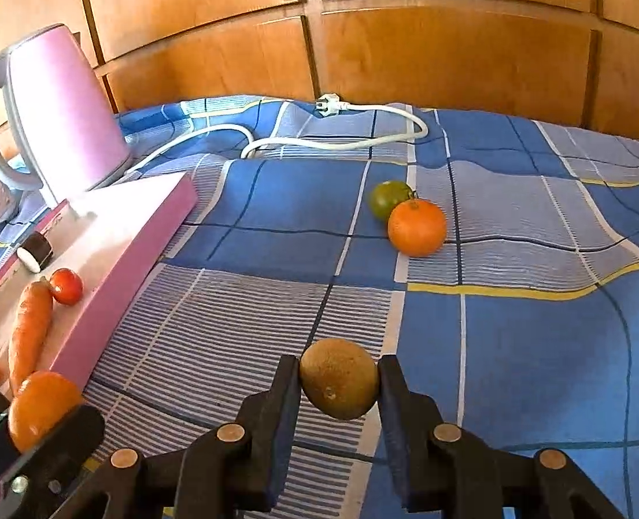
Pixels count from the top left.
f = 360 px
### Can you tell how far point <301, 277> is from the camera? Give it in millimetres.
228

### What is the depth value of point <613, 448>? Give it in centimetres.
9.9

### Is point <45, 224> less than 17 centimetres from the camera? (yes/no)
No.

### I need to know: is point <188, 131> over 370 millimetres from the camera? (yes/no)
Yes.

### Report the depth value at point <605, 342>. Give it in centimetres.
14.5

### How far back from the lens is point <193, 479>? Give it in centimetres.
6.0

